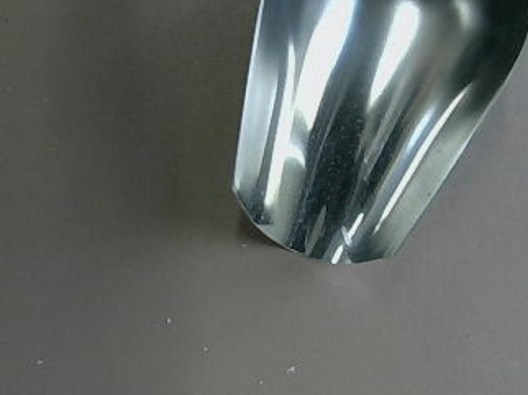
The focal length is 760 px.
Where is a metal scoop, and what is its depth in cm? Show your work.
Location: (392, 23)
Edge pixels: (255, 43), (496, 92)
Apparent size = √((496 − 255)² + (92 − 43)²) = 246 px
Actual size ≈ 9.1 cm
Depth = focal length × actual size ÷ apparent size = 760 × 9.1 ÷ 246 = 28.1 cm
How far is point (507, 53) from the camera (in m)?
0.279
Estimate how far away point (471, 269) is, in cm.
31.0
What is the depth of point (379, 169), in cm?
29.2
